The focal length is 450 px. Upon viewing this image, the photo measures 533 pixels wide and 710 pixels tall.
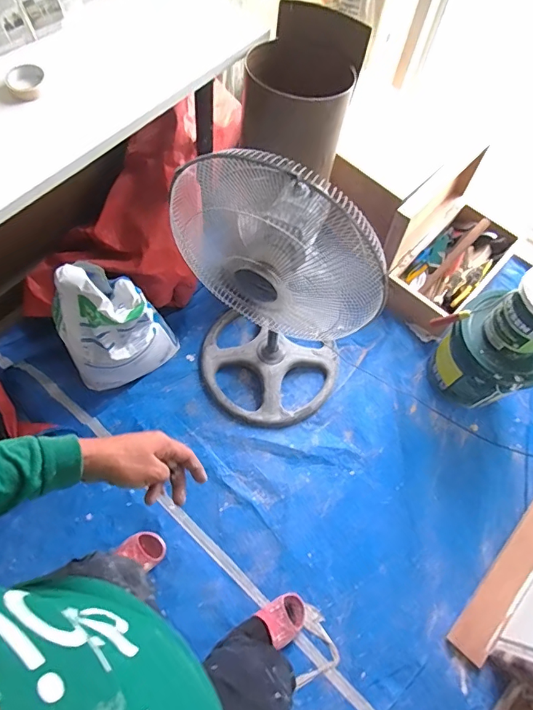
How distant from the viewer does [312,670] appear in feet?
4.057

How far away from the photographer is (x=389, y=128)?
1.820 meters

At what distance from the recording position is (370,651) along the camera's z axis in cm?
127.4

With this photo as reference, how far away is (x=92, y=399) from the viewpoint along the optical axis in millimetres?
1537

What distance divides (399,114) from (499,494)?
145.3 centimetres

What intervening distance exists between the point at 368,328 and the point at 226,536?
0.891 meters

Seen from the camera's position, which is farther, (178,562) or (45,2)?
(178,562)

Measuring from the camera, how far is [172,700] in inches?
12.46

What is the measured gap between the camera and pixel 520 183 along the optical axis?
5.961 feet

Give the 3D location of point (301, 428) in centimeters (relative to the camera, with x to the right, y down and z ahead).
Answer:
(11.9, 25.1, 152.1)

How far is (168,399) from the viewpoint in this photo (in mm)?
1564

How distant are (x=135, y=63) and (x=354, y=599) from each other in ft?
5.508

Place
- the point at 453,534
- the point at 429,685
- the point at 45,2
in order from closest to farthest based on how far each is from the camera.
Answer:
1. the point at 45,2
2. the point at 429,685
3. the point at 453,534

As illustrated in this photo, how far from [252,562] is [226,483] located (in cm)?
25.2

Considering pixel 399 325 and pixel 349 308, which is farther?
pixel 399 325

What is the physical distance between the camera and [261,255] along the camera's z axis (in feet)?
3.082

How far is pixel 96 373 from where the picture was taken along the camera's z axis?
139.7 centimetres

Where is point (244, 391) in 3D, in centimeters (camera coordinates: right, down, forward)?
(-8.0, 13.0, 156.8)

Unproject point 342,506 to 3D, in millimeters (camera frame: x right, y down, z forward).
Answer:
(243, 488, 1433)

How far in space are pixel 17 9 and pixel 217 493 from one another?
134.9cm

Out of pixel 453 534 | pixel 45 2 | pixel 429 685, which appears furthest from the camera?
pixel 453 534

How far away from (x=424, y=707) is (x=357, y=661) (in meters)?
0.208

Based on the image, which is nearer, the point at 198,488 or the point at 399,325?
the point at 198,488
